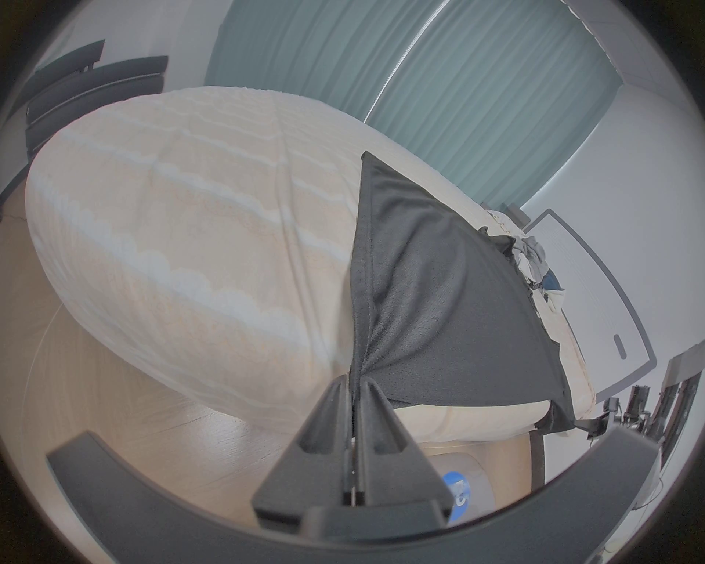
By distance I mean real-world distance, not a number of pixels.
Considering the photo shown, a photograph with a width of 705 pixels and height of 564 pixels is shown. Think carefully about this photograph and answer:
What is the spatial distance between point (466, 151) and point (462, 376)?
1855 mm

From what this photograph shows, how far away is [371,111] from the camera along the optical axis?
1168mm

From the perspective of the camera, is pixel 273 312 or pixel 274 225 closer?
pixel 273 312

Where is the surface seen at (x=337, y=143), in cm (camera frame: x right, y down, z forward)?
(-2.9, -27.9, 33.1)

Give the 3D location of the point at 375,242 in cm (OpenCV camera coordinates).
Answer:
(2.1, -3.4, 16.5)

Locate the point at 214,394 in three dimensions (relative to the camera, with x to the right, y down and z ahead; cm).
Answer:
(-9.8, 8.0, 10.5)

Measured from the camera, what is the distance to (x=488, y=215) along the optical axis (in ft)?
3.83

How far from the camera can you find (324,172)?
216 millimetres

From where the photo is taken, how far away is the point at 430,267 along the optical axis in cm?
18.0

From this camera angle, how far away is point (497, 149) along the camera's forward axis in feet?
3.86

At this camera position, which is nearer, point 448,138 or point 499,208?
point 448,138

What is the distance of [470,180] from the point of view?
4.747ft

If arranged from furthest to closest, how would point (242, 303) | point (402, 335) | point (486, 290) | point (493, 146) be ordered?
point (493, 146), point (486, 290), point (402, 335), point (242, 303)

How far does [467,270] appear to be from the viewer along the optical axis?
22.1cm

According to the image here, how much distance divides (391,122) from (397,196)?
152.3cm

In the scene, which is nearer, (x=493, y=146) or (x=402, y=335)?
(x=402, y=335)

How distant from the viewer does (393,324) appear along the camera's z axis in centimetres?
12.5

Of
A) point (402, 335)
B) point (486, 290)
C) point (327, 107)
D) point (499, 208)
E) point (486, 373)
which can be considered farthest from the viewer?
point (499, 208)

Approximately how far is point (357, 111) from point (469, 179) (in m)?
1.13

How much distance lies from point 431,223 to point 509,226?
1424 mm

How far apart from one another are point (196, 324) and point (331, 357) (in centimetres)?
7.7

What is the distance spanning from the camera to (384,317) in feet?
0.41
